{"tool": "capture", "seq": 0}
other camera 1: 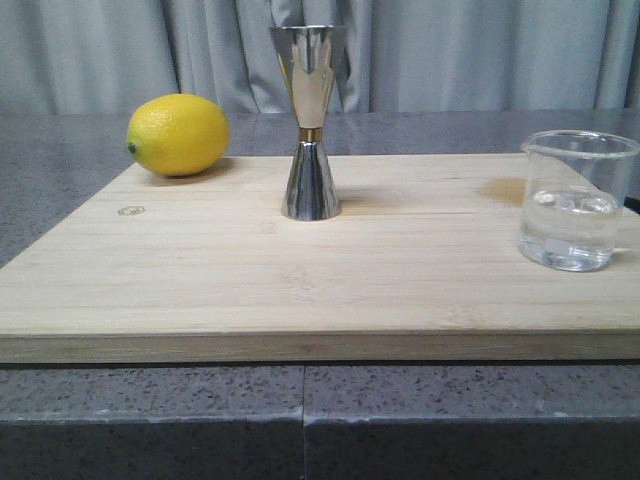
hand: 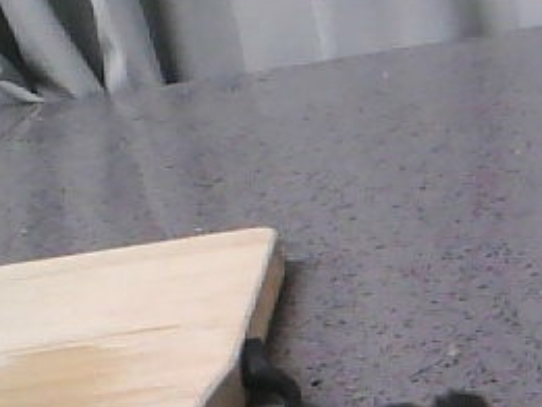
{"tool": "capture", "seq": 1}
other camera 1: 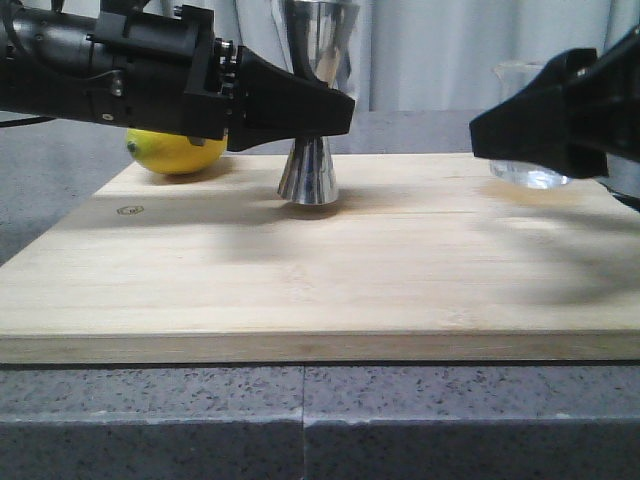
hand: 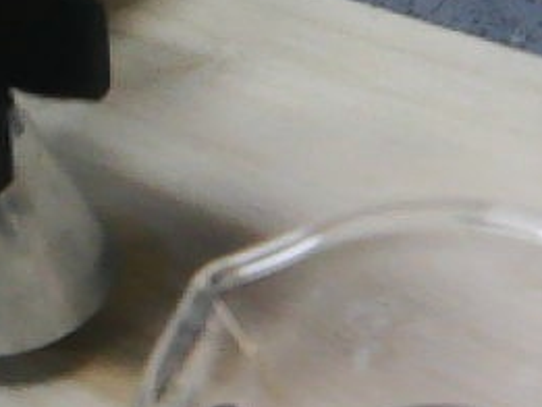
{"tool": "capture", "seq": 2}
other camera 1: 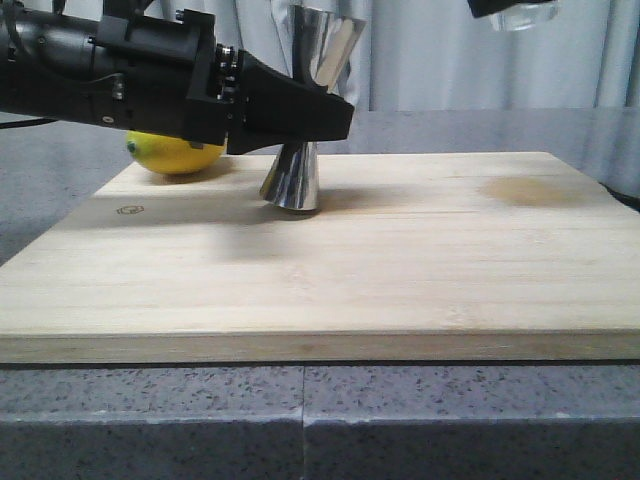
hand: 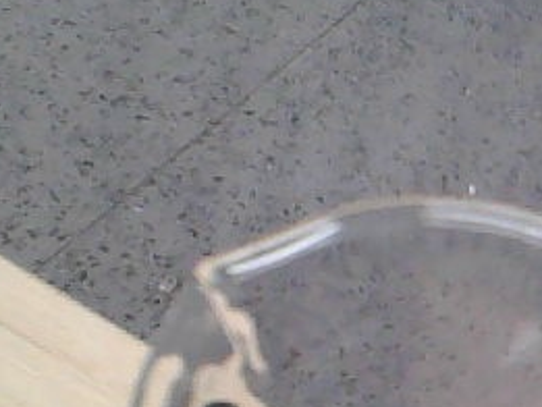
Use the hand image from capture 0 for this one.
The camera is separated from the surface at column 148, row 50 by 71.6 centimetres.
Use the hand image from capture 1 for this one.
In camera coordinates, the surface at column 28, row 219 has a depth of 19.8 centimetres.
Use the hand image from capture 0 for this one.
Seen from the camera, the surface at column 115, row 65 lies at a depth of 71.6 centimetres.
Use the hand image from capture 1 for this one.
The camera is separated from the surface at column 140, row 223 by 24.9 centimetres.
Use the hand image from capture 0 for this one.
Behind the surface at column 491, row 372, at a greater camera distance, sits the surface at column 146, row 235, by 16.9 centimetres.
